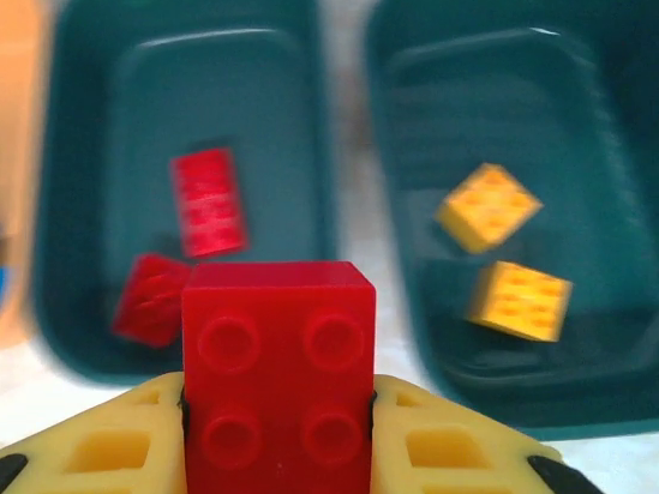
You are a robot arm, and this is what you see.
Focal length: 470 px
How wide is the small yellow brick at (490, 205), so I know how far to open the claw? roughly 4.6 centimetres
Order the red lego at (280, 333) and the small yellow brick at (490, 205) by distance to the camera: which is closest? the red lego
